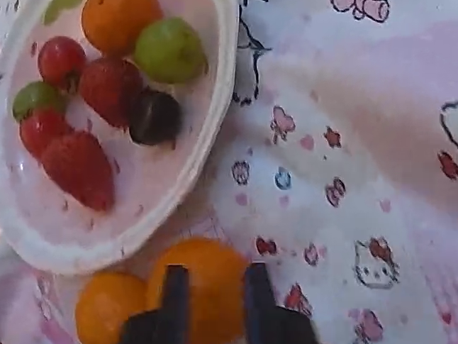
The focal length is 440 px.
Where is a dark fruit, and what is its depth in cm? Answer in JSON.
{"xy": [153, 116], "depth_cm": 19.4}
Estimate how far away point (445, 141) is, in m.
0.113
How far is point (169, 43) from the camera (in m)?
0.187
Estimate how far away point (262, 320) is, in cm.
9.3
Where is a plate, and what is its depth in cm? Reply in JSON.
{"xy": [59, 235], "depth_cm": 22.5}
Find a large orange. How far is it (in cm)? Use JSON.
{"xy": [122, 8], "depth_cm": 20.1}
